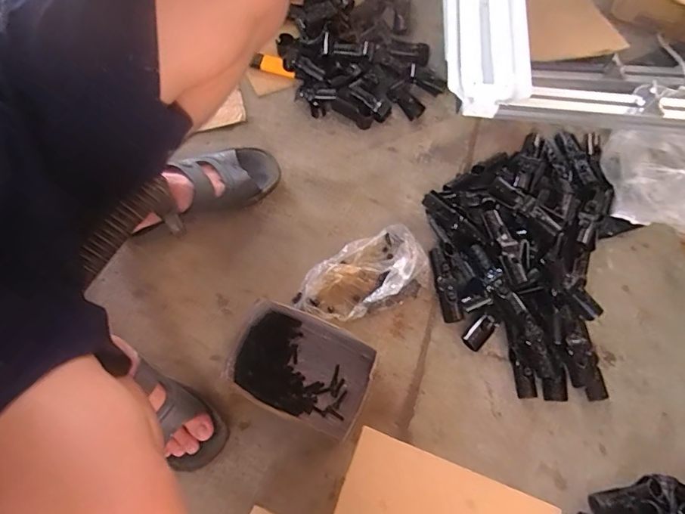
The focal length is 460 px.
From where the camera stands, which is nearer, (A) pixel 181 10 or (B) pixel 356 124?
(A) pixel 181 10

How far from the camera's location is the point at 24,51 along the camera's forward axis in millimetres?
482

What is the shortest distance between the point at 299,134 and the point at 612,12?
2.519ft

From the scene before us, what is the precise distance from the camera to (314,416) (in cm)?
69.1

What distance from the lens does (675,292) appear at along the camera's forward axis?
0.814m

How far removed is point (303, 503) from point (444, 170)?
61.0cm

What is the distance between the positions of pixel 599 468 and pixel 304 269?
0.552m

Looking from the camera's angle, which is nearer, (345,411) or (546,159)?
(345,411)

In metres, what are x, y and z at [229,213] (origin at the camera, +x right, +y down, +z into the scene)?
(-0.200, -0.077, 0.809)

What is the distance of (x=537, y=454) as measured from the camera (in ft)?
2.303

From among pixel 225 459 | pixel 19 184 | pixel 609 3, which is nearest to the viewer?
pixel 19 184

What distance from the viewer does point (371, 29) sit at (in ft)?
3.166

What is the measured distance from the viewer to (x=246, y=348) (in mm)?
696

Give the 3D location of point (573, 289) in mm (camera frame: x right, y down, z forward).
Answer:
(372, 53, 737)

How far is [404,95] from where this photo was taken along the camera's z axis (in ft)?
2.944

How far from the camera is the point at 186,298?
2.499ft

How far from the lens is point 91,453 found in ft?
0.986

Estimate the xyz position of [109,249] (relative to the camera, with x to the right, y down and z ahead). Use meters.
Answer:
(-0.297, -0.009, 0.583)

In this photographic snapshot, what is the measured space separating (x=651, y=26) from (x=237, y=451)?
1.170m

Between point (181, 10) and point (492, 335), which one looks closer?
point (181, 10)

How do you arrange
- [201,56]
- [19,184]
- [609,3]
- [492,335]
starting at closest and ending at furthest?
[19,184] → [201,56] → [492,335] → [609,3]

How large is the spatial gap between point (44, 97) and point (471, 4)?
0.652 m

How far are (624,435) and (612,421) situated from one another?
27 mm
